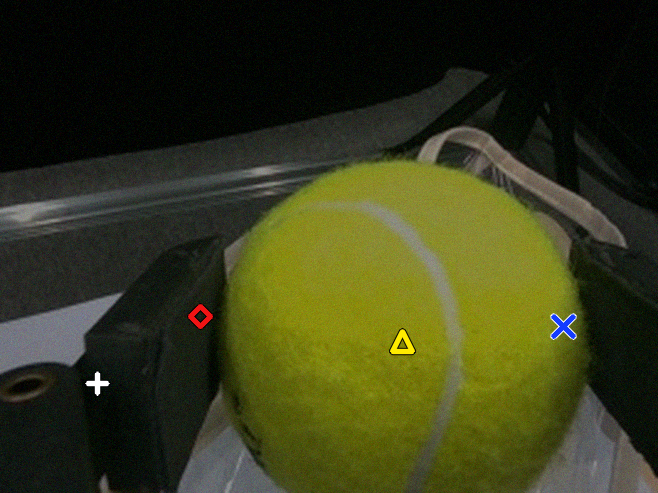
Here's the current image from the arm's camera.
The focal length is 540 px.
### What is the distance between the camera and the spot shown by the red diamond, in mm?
84 mm

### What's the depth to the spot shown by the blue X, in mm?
82 mm

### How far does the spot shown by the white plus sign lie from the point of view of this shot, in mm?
69 mm

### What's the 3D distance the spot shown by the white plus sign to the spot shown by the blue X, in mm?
67 mm

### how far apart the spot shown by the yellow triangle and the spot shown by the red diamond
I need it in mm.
32 mm

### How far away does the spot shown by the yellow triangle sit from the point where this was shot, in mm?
74 mm

